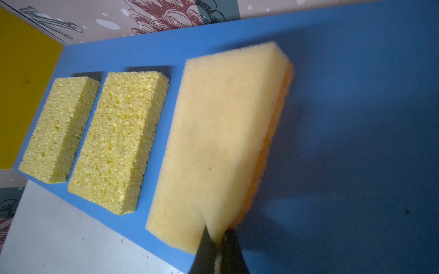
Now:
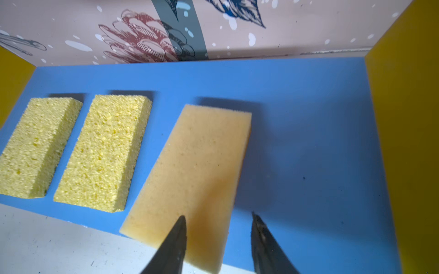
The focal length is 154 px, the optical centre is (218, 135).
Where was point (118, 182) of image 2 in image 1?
[127, 180]
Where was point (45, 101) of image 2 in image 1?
[65, 81]
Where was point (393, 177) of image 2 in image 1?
out of view
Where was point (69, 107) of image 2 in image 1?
[86, 87]
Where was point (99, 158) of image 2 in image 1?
[110, 148]
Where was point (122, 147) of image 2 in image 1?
[132, 136]
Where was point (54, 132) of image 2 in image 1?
[71, 115]
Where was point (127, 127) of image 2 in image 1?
[139, 112]
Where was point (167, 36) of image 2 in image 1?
[193, 3]
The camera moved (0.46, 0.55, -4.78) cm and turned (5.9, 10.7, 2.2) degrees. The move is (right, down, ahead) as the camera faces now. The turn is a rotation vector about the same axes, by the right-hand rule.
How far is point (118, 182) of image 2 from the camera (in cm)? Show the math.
Same point in image 1: (127, 180)
Lens distortion: small
Corrected for the turn = (127, 180) rotated by (-5.9, -10.7, -2.2) degrees = (80, 211)
Shift in x = 80 − 118 = -38 px
Pixels from centre = 80 − 218 = -138 px
Depth = (focal length × move right − pixels from centre × move ahead) ÷ shift = (154 × 0.46 − (-138) × (-4.78)) ÷ (-38) = (70.84 − 659.64) ÷ (-38) = -588.8 ÷ (-38) = 15.5 cm
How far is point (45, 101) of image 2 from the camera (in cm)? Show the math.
Same point in image 1: (65, 81)
Lens distortion: small
Corrected for the turn = (65, 81) rotated by (-5.9, -10.7, -2.2) degrees = (-1, 95)
Shift in x = -1 − 45 = -46 px
Pixels from centre = -1 − 218 = -219 px
Depth = (focal length × move right − pixels from centre × move ahead) ÷ shift = (154 × 0.46 − (-219) × (-4.78)) ÷ (-46) = (70.84 − 1046.82) ÷ (-46) = -975.98 ÷ (-46) = 21.2 cm
